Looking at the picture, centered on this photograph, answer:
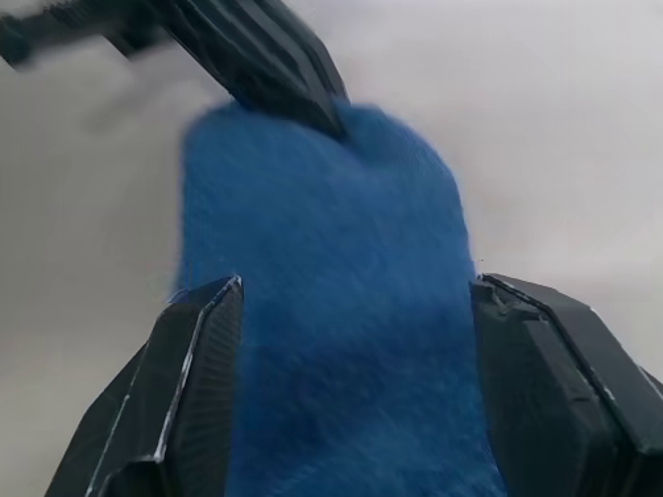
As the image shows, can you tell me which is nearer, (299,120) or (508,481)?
(508,481)

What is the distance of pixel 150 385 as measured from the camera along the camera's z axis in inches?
2.61

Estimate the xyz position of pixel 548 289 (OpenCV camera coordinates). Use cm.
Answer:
(3.5, 0.7, 8.6)

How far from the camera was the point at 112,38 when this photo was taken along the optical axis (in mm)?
168

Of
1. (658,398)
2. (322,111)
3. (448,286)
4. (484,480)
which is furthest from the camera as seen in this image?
(322,111)

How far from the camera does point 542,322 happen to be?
76mm

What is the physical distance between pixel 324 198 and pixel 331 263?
0.023 metres

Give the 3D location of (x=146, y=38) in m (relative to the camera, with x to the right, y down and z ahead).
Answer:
(-0.062, -0.071, 0.171)

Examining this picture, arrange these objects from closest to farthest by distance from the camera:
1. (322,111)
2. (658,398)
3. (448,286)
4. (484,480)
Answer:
(658,398) → (484,480) → (448,286) → (322,111)

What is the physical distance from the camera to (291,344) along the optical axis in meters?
0.112

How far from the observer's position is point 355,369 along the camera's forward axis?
108mm

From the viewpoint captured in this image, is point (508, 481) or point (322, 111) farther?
point (322, 111)

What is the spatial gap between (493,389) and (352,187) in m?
0.073

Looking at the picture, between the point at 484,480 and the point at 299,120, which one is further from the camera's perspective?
the point at 299,120

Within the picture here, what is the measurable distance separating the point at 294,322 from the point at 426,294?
0.031 meters

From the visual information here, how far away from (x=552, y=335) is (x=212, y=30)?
5.02 inches

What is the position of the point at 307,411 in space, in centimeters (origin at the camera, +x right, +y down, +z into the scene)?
(-0.5, 3.3, 10.4)

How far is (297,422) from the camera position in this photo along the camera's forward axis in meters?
0.103

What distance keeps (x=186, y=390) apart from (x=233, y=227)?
75mm

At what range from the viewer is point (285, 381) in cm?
10.7

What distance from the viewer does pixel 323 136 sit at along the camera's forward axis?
0.155 m

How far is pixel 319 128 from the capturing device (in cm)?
15.7

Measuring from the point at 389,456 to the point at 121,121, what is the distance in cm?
14.5
